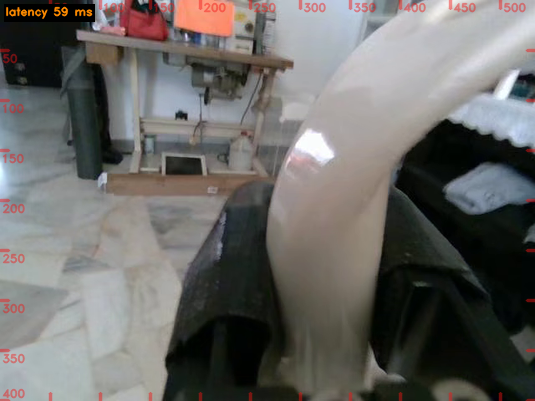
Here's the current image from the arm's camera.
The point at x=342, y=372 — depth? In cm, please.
6.5 centimetres.

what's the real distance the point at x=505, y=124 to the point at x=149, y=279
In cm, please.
124.5 centimetres.

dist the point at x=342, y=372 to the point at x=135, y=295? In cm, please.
115.3 centimetres.

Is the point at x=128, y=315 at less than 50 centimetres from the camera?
No.

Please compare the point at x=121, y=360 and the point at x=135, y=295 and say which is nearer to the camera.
The point at x=121, y=360.

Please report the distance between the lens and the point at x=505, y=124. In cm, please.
103.3 centimetres.

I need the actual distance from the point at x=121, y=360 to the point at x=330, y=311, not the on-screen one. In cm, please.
101.0 centimetres.

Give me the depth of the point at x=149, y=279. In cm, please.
117.1 centimetres.

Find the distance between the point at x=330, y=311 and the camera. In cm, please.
6.2 centimetres.

